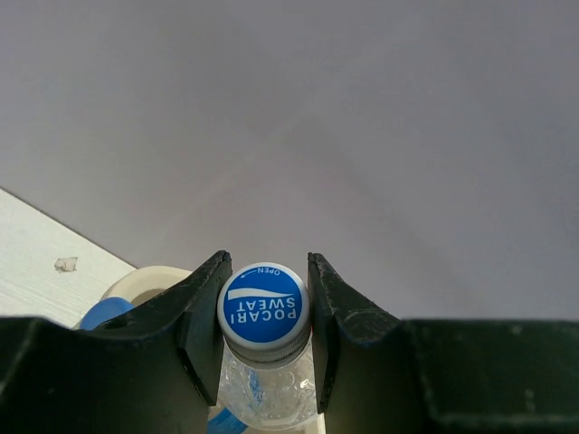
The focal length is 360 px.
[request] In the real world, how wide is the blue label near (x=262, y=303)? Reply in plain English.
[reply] Around 2.4 centimeters, I'd say.
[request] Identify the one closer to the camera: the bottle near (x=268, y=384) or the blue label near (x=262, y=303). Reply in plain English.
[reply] The blue label, by the look of it.
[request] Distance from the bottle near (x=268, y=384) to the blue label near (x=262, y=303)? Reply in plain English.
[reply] It's about 5.0 centimeters.
